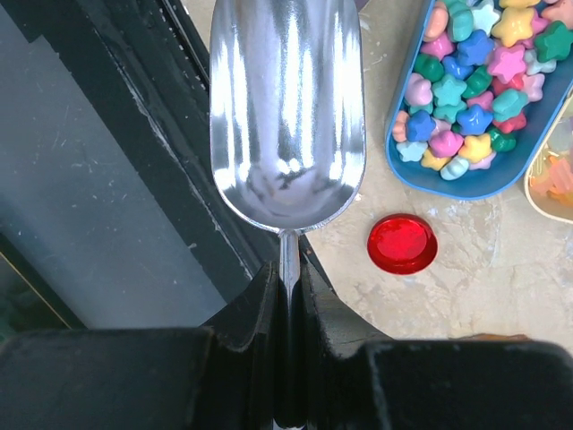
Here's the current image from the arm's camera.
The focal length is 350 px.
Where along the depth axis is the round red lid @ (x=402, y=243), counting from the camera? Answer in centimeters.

34.4 centimeters

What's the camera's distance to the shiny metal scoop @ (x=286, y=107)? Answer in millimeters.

125 millimeters

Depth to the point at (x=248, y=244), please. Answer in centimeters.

37.6 centimeters

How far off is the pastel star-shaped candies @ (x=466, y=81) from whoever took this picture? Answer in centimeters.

24.6 centimeters

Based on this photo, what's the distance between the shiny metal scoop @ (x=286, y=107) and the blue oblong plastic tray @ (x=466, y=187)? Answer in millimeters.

207 millimeters

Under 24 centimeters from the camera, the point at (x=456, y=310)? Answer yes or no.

no

